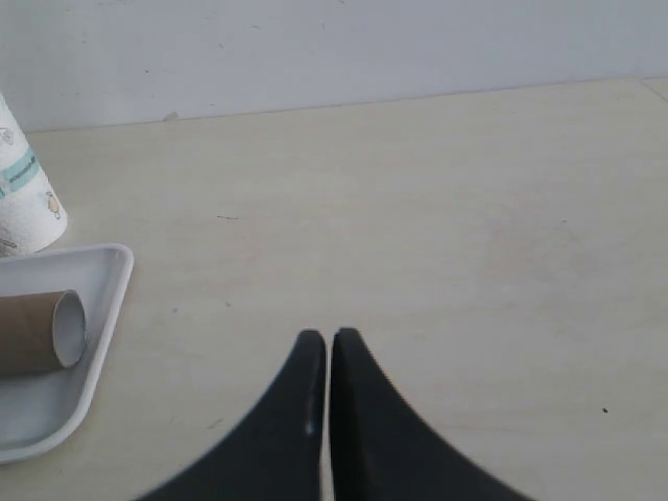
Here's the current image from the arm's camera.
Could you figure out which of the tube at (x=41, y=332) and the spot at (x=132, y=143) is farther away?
the spot at (x=132, y=143)
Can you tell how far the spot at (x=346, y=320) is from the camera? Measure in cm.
35.3 cm
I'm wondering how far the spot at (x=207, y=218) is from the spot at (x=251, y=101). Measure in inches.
9.3 in
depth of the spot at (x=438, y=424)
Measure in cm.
28.4 cm
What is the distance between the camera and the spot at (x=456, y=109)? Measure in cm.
61.4 cm
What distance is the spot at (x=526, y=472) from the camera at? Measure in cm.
25.9 cm
